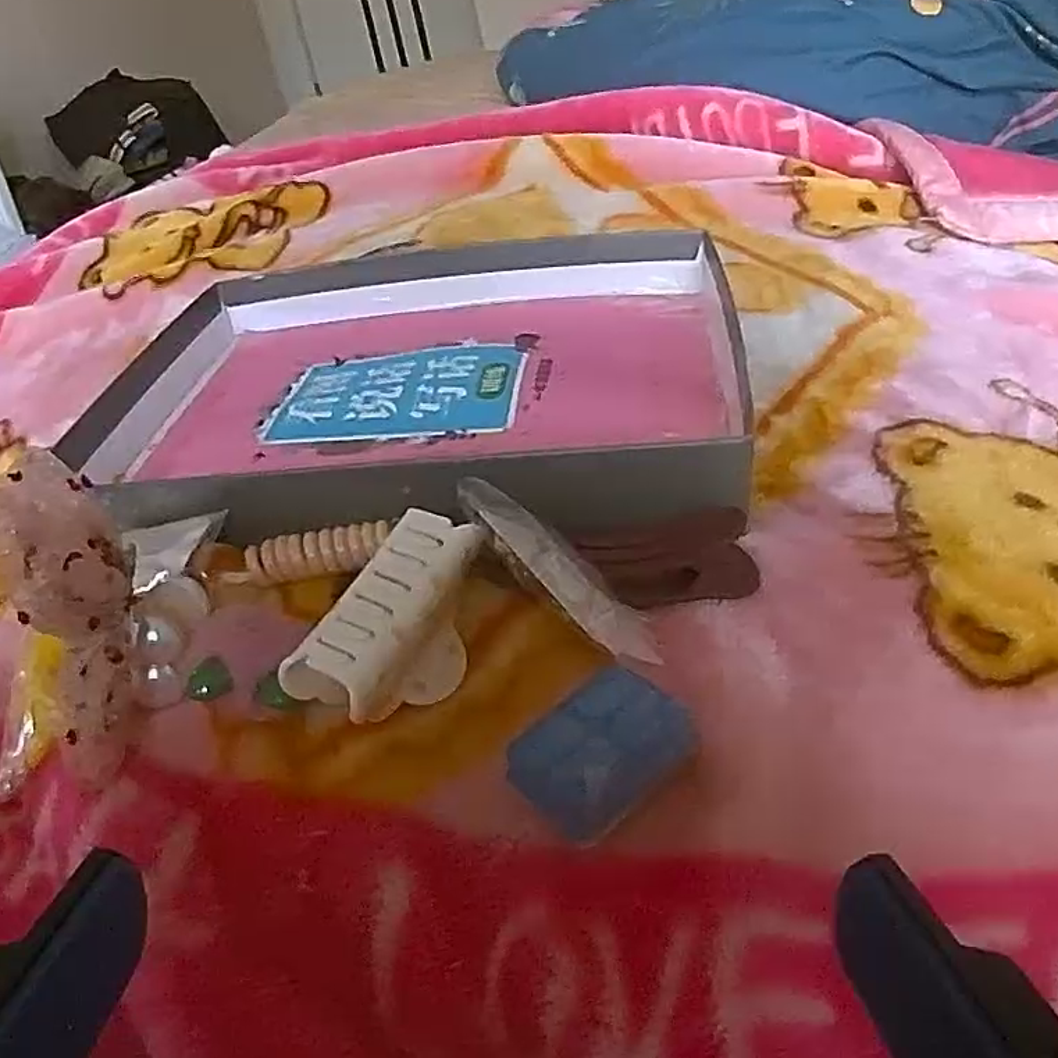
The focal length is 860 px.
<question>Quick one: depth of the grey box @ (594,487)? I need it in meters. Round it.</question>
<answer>0.29 m</answer>
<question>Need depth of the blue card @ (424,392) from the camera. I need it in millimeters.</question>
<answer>402 mm</answer>
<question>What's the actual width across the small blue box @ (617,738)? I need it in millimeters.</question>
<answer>45 mm</answer>
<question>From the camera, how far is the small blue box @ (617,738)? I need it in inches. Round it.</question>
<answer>8 in</answer>
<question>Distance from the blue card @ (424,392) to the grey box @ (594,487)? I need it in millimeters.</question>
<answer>143 mm</answer>
